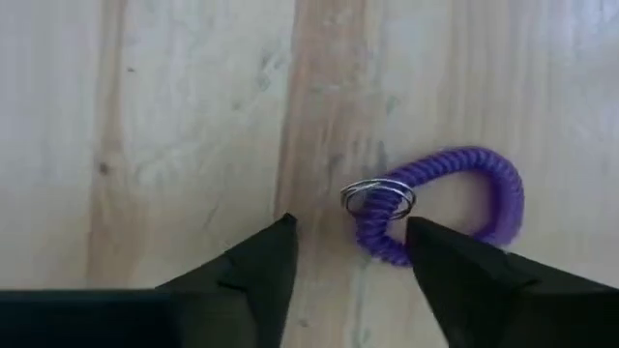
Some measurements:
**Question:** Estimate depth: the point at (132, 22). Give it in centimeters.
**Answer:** 9.2

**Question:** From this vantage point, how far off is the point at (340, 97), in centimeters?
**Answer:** 10.6

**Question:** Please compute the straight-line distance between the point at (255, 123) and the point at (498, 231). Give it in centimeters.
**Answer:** 9.1

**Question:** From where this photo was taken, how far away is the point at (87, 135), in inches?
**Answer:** 3.6

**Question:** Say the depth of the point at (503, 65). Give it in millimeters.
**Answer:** 113

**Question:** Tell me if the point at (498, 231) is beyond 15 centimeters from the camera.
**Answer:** No.

